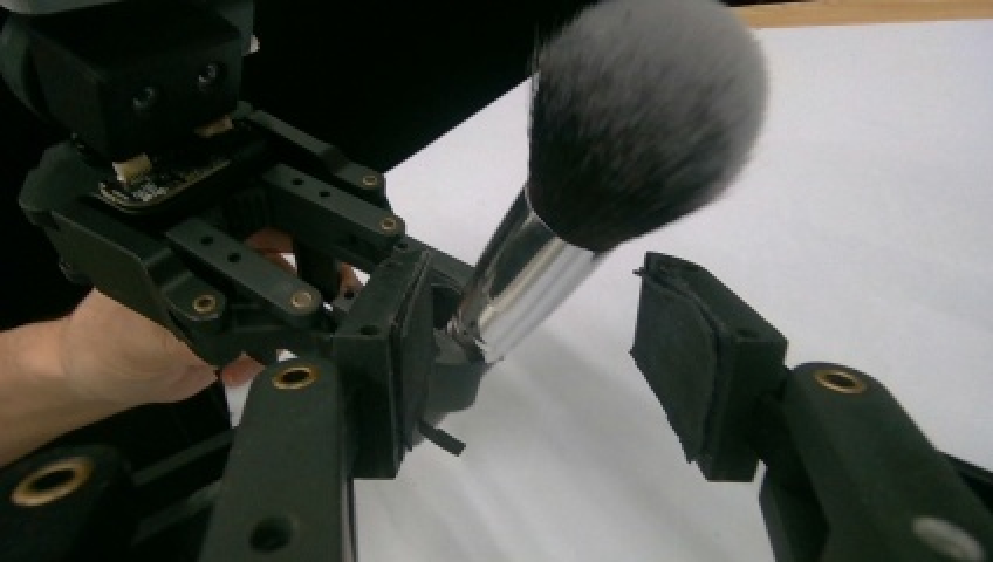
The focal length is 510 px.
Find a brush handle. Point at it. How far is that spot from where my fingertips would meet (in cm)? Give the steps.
Where the fingertips would meet: at (535, 310), depth ≈ 11.2 cm
Brush handle: at (532, 265), depth ≈ 9.7 cm
Forward = object depth − fingertip depth = 9.7 − 11.2 = -1.5 cm
Right of the fingertips ≈ -0.2 cm
Down from the fingertips ≈ -0.9 cm
Distance = √(forward² + right² + down²) = √((-1.5)² + (-0.2)² + (-0.9)²) = 1.8 cm
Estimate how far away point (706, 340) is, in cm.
7.7
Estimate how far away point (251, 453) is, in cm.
5.7
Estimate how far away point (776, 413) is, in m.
0.070
